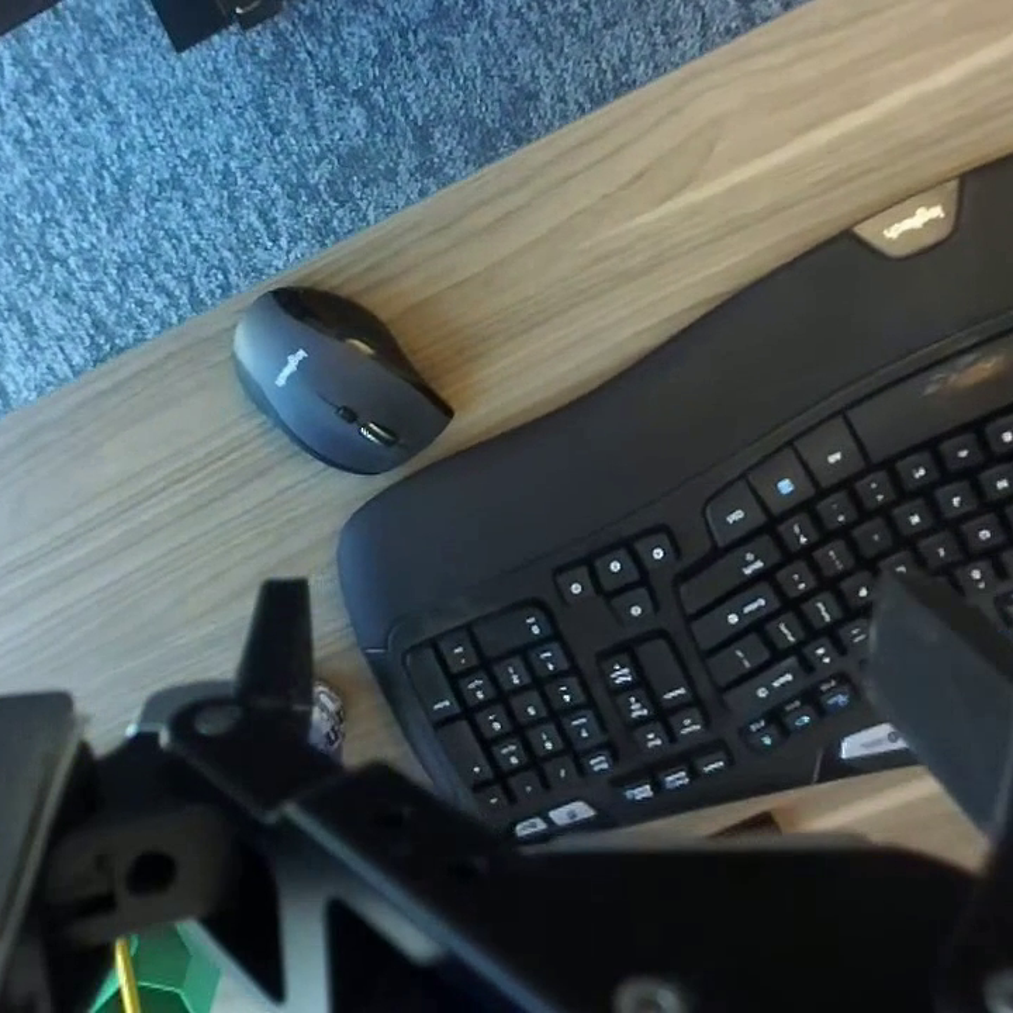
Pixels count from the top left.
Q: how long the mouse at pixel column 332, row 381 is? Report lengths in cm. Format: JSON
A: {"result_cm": 10.1}
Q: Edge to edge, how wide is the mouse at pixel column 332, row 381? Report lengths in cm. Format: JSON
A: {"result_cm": 6.7}
